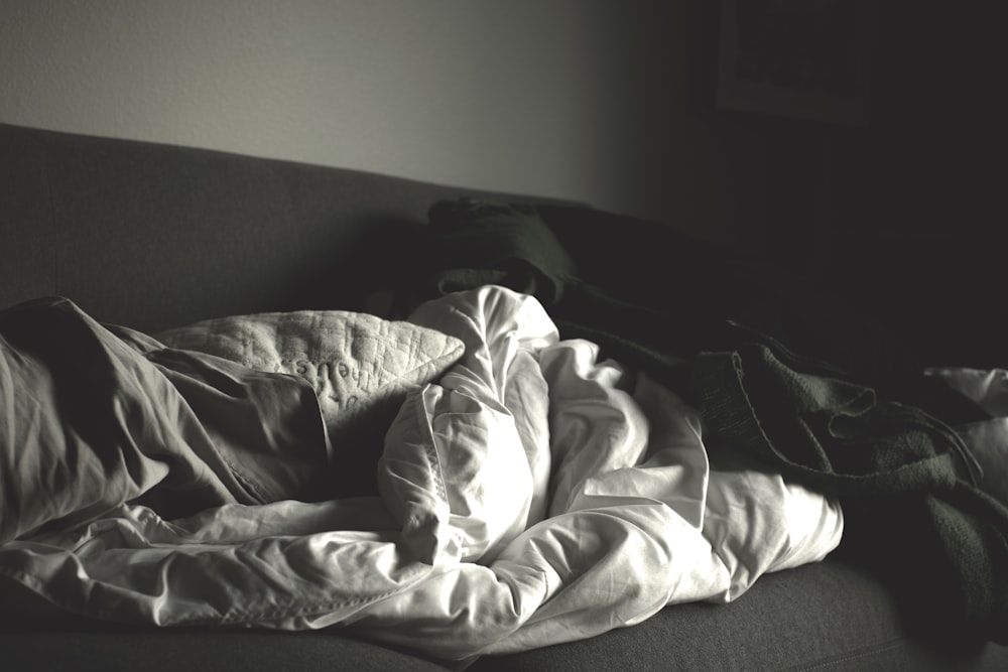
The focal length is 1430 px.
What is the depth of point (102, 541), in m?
1.631
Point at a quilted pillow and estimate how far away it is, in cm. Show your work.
Pixel: (334, 368)
Opposite edges: (158, 334), (436, 377)
Span in the image = √((436 − 158)² + (377 − 334)²) = 281 px
Physical span ≈ 38.0 cm
Depth = focal length × physical span ÷ span in the image = 1430 × 38.0 ÷ 281 = 193.4 cm
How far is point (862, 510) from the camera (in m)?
2.075
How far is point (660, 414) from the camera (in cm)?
206.7
